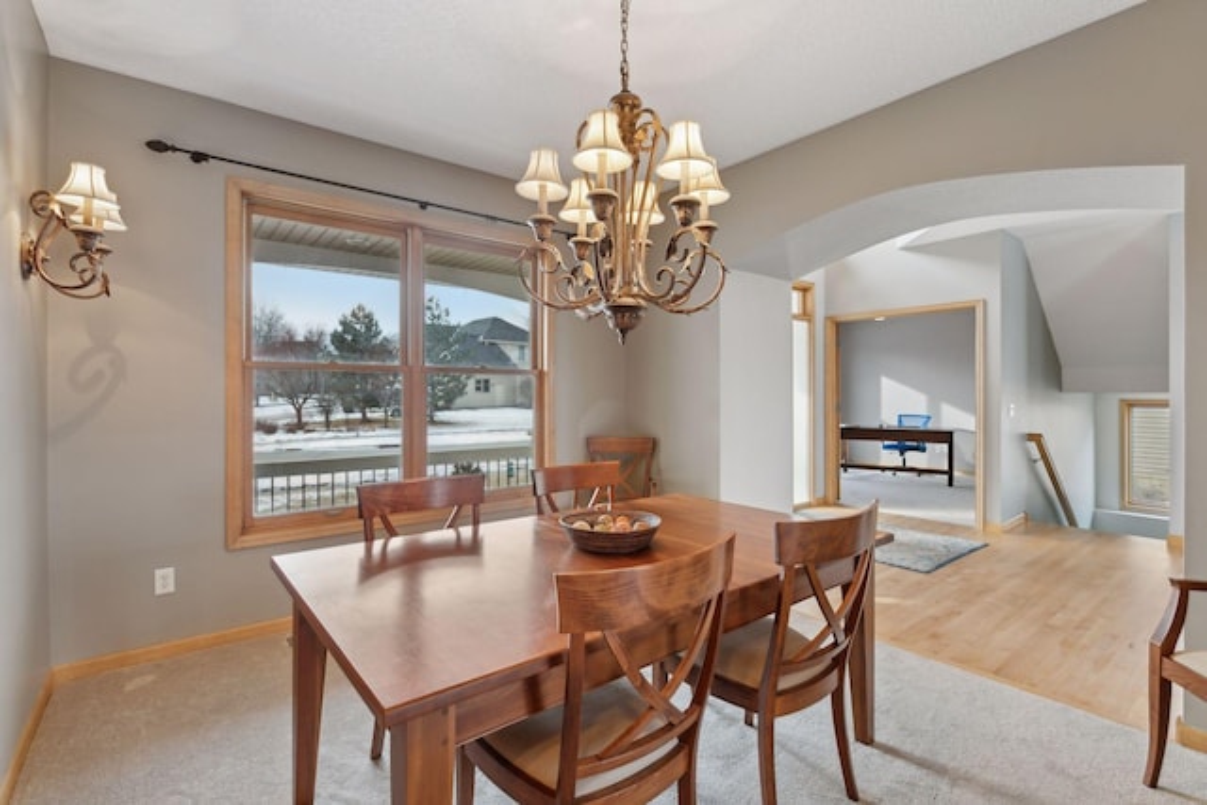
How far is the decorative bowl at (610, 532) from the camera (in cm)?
177.6
